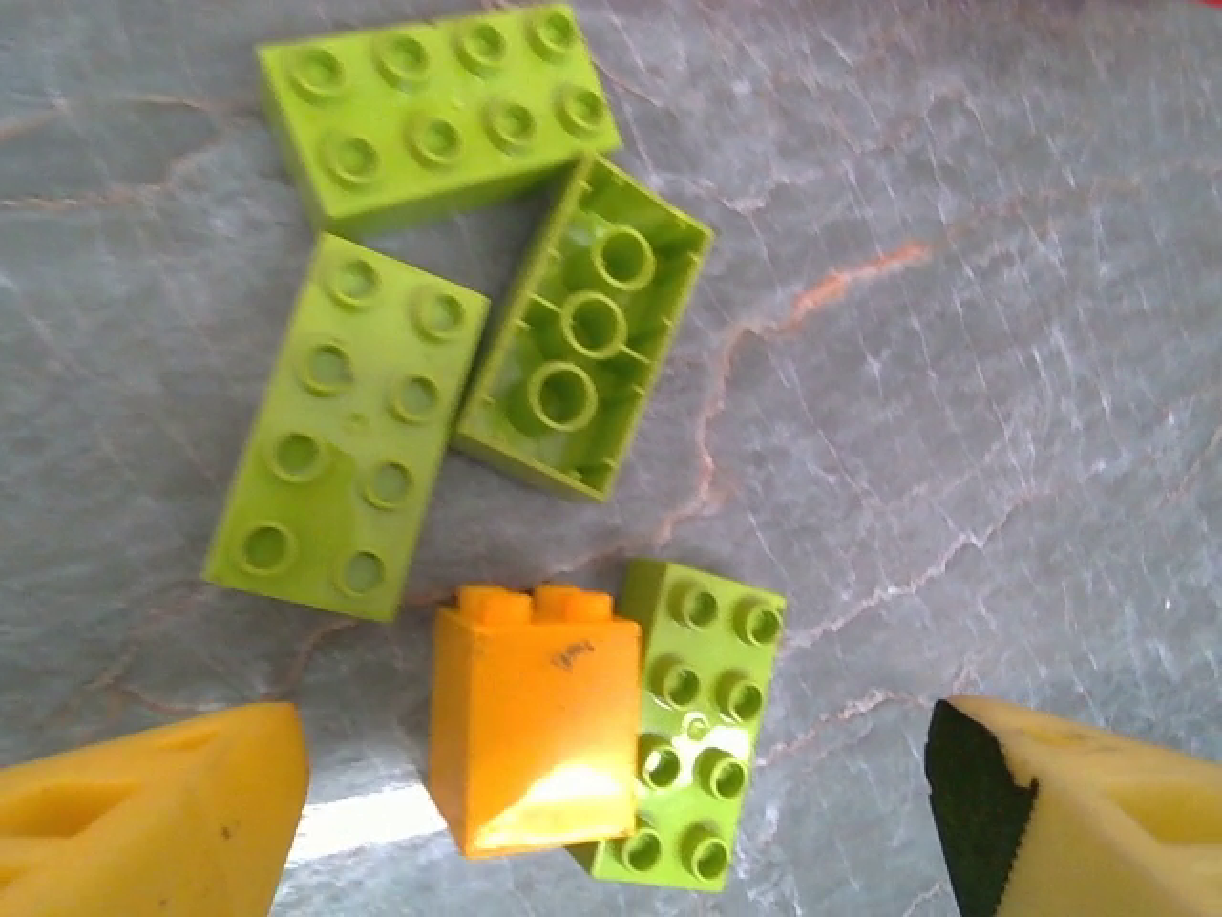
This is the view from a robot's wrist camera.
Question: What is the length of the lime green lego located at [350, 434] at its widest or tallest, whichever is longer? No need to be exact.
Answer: 62 millimeters

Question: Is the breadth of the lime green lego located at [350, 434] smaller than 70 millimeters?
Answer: Yes

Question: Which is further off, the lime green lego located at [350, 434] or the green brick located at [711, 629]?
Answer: The green brick

